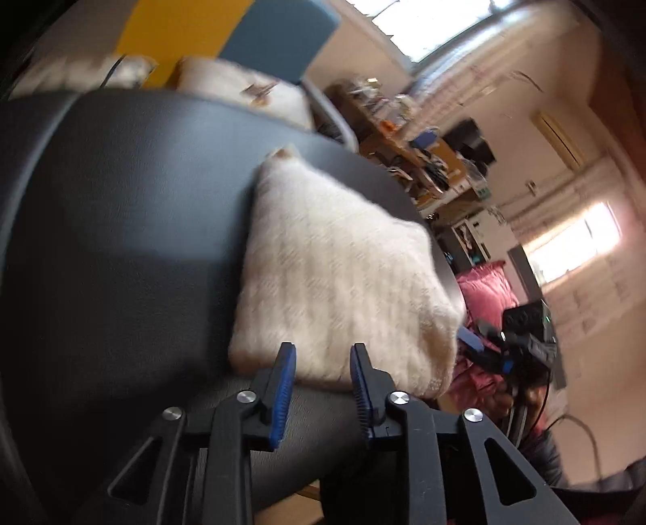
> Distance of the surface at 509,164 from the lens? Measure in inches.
78.5in
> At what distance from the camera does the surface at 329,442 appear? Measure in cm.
20.8cm
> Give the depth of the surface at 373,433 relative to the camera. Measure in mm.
63mm
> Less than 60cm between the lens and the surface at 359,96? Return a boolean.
False
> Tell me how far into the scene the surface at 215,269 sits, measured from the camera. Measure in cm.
21.2cm
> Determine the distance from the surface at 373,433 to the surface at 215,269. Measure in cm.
19.6cm
